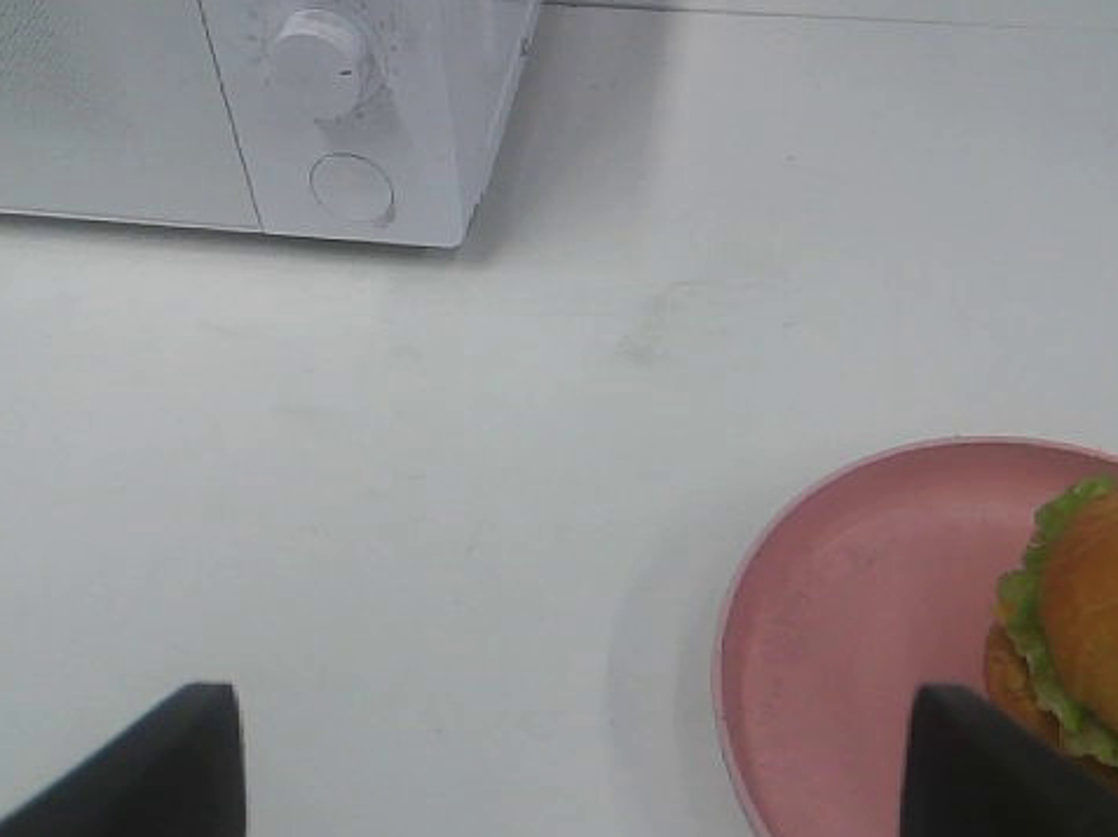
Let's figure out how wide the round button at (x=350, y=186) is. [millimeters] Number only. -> 35
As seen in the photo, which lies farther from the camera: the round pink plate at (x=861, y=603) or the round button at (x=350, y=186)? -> round button
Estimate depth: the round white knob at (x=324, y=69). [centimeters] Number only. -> 44.6
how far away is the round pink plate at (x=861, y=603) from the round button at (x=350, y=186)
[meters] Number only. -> 0.276
